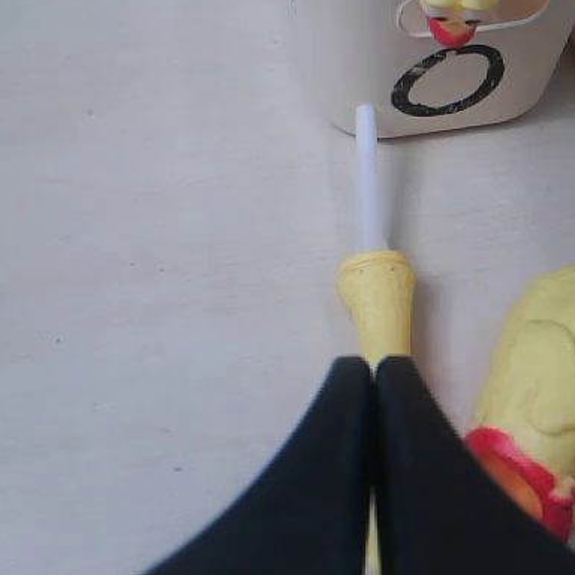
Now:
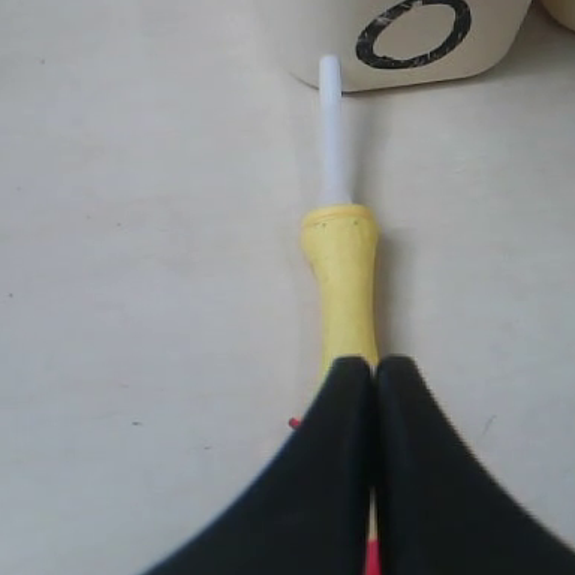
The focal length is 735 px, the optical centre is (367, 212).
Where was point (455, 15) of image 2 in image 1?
[489, 64]
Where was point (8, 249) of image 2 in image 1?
[55, 294]
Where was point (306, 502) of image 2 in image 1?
on the gripper
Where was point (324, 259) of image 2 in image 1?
[361, 305]
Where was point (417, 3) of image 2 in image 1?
[450, 53]
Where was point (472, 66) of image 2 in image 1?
[505, 112]
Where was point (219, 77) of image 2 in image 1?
[258, 125]
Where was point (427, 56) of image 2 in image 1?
[461, 103]
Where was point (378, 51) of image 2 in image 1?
[413, 99]
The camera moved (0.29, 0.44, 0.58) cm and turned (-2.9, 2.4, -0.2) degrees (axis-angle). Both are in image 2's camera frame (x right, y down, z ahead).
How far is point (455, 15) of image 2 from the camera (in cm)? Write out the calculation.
In image 1: (489, 64)
Lens distortion: small
Without the rotation = (489, 64) rotated by (2.9, -2.4, 0.2) degrees = (459, 26)
Parallax in y = 26 - 15 = 11 px
Pixels from centre = 26 - 212 = -186 px
Depth = (focal length × move down - pixels from centre × move ahead) / parallax = (735 × 0.44 - (-186) × 0.58) / 11 = (323.4 - (-107.88)) / 11 = 431.28 / 11 = 39.2 cm
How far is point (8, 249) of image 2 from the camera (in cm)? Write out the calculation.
In image 1: (55, 294)
Lens distortion: small
Without the rotation = (55, 294) rotated by (2.9, -2.4, 0.2) degrees = (19, 257)
Parallax in x = 19 - 8 = 11 px
Pixels from centre = 19 - 367 = -348 px
Depth = (focal length × move right - pixels from centre × move ahead) / parallax = (735 × 0.29 - (-348) × 0.58) / 11 = (213.15 - (-201.84)) / 11 = 414.99 / 11 = 37.7 cm
